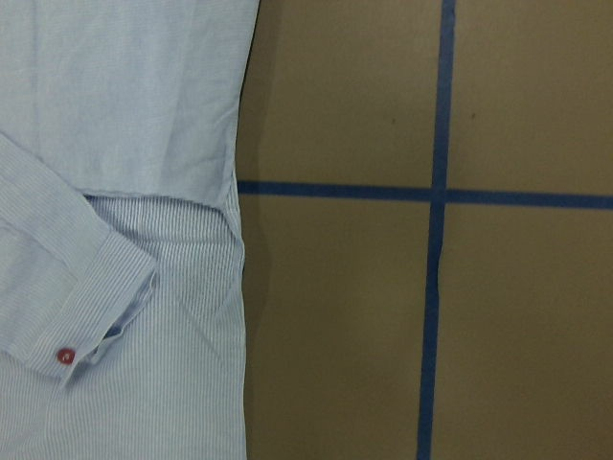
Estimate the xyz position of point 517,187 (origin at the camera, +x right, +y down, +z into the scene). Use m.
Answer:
(0.143, -0.028, 0.302)

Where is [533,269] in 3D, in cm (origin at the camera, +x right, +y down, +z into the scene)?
(15.4, 2.8, 30.1)

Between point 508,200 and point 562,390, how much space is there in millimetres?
134

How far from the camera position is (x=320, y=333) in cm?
31.5

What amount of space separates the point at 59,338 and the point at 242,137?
197mm

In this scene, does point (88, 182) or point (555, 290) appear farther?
point (88, 182)

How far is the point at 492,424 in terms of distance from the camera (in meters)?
0.304

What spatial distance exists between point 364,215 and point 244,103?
118 millimetres

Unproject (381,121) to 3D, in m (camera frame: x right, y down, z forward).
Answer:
(0.052, -0.075, 0.310)

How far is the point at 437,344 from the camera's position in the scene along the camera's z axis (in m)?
0.307

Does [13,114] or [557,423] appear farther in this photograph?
[13,114]

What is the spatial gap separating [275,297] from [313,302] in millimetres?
28

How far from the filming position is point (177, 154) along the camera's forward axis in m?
0.316

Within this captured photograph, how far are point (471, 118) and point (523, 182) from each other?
0.184 ft

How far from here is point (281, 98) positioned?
0.317m

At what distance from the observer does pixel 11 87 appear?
0.331 metres

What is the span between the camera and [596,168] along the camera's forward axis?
0.297 meters

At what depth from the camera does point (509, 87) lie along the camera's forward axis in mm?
302

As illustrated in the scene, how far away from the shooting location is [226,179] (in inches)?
12.18

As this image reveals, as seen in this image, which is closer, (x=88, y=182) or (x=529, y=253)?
(x=529, y=253)

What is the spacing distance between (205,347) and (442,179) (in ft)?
0.671
